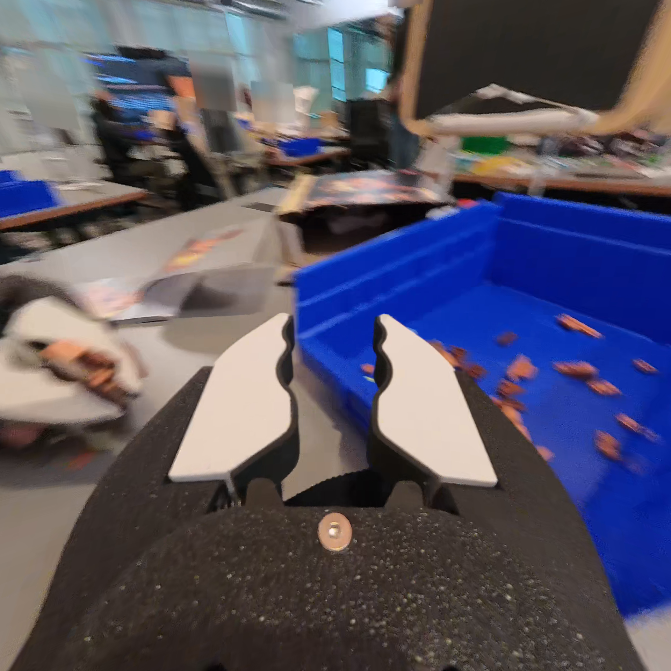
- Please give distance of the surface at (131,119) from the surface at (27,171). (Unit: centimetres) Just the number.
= 156.2
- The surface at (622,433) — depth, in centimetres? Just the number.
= 19.6
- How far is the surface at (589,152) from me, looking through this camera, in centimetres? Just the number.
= 164.0
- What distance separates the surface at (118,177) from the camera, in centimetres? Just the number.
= 319.0
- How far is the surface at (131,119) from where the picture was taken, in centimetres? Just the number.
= 420.3
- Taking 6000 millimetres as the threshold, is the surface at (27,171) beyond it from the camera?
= no
